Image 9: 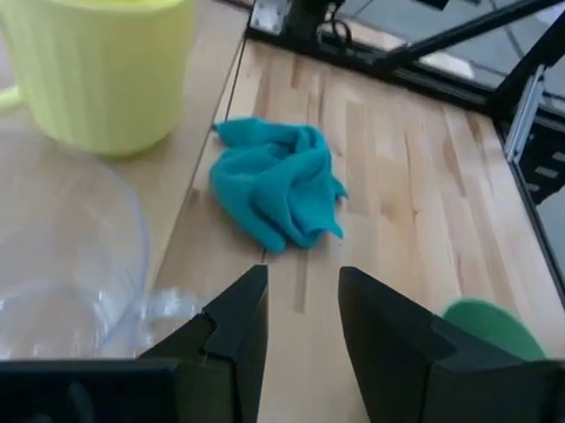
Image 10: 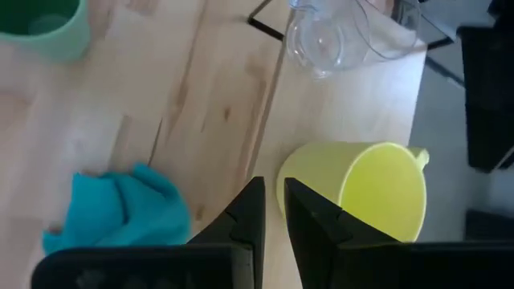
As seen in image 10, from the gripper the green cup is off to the left.
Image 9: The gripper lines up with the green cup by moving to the right.
